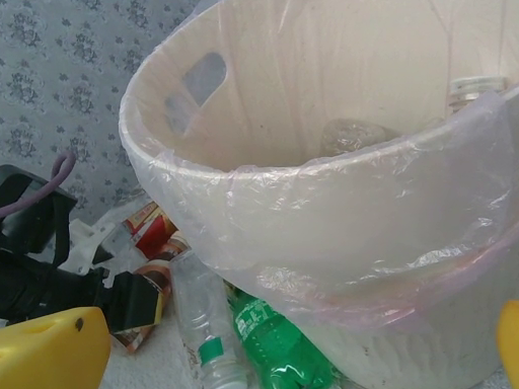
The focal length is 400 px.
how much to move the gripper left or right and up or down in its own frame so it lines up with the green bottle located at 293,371 left by 0.5 centimeters, down by 22.1 centimeters
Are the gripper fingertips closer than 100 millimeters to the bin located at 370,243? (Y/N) Y
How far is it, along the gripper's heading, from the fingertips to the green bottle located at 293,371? 16.0 centimeters
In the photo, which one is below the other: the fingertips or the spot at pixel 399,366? the spot at pixel 399,366
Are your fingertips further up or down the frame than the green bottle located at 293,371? up
